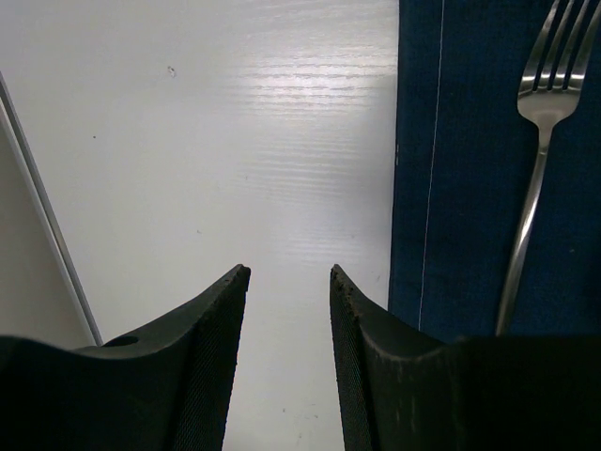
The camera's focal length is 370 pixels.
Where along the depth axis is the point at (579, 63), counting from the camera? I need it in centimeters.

17.2

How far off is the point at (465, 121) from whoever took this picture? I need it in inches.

7.8

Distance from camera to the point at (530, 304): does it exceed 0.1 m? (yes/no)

Yes.

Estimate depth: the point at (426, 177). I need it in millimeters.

217

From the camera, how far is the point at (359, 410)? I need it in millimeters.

67

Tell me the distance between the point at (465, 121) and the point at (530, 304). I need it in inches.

4.8

